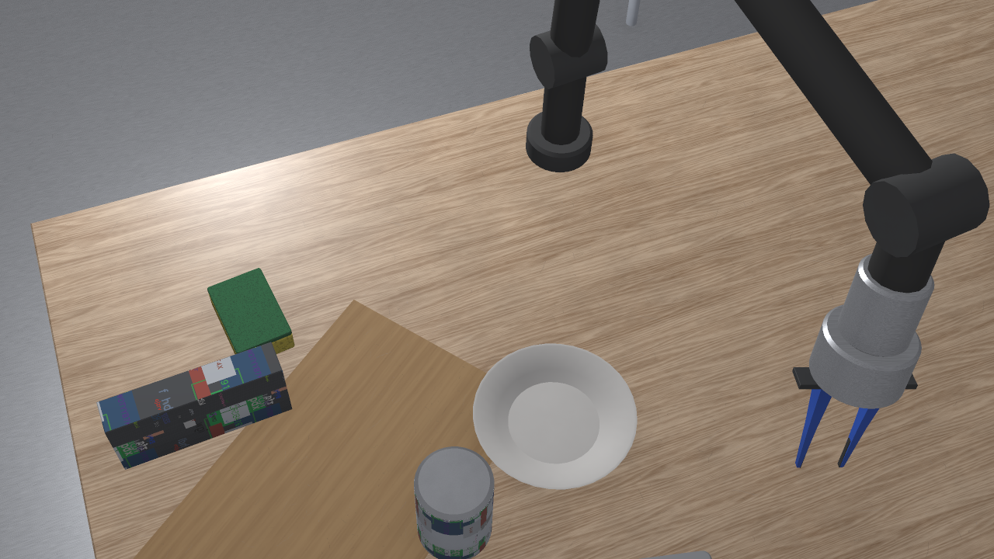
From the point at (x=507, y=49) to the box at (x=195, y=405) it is 188.4 cm.
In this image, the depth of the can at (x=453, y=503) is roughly 102.4 cm.
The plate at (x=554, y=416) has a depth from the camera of 119.7 cm.
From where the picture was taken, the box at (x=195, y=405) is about 111.5 cm away.
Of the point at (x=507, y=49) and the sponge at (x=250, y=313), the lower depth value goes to the sponge at (x=250, y=313).
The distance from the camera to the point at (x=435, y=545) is 107.8 cm.
